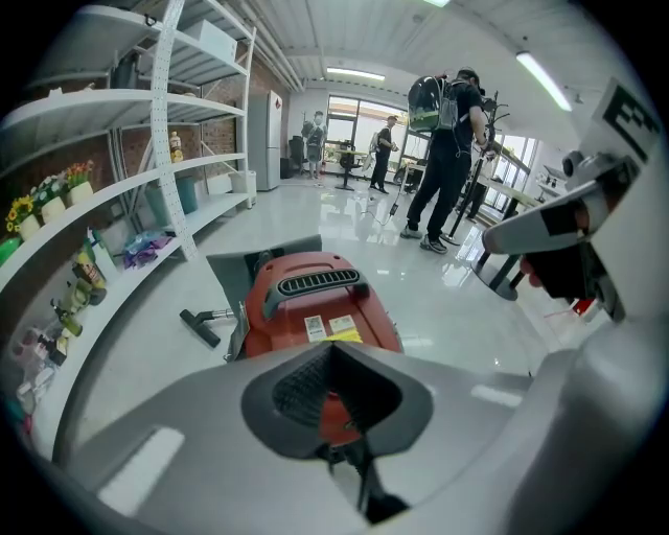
Please tell me the depth of the spot at (260, 280) as seen from the camera.
Answer:
215 millimetres
Is the distance from the camera to the spot at (283, 288) smaller than the distance from the camera to the spot at (247, 229)? Return a boolean.
Answer:
true
Next: the spot at (359, 320) or the spot at (310, 245), which is closer to the camera?
Answer:
the spot at (359, 320)
what is distance between the spot at (283, 288) and the spot at (260, 280)
Answer:
74 millimetres
